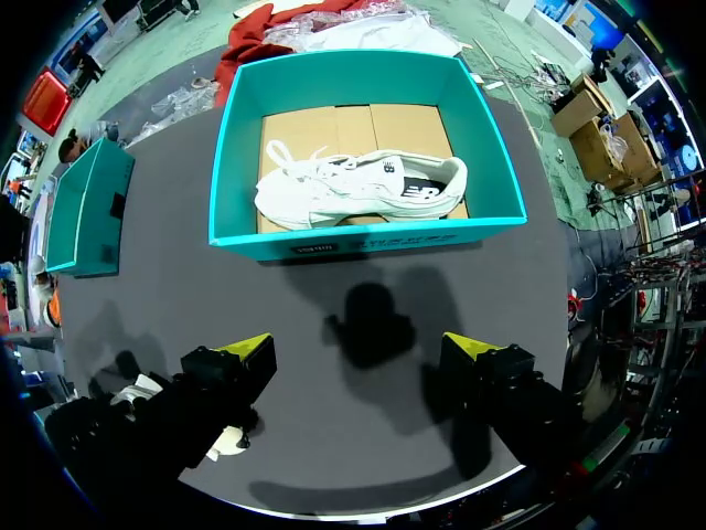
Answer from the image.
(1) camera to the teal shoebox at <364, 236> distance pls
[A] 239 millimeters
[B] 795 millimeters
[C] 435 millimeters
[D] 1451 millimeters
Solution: A
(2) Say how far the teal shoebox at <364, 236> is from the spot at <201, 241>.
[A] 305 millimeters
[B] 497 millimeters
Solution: A
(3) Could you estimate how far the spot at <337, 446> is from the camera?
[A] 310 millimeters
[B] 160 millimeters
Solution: A
